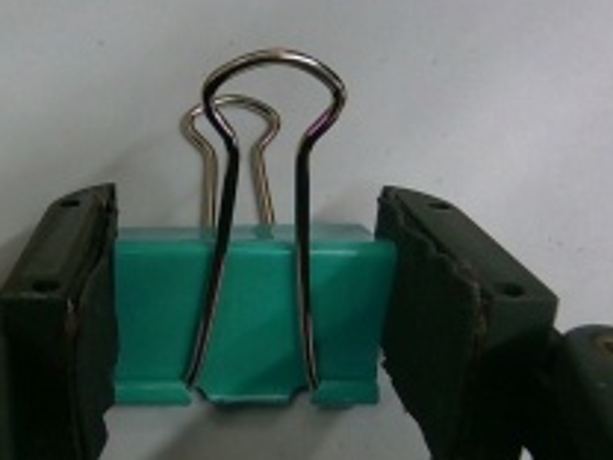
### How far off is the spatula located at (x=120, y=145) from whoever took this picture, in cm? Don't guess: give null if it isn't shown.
null

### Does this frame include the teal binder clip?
Yes

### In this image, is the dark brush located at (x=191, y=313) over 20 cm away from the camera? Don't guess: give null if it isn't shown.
null

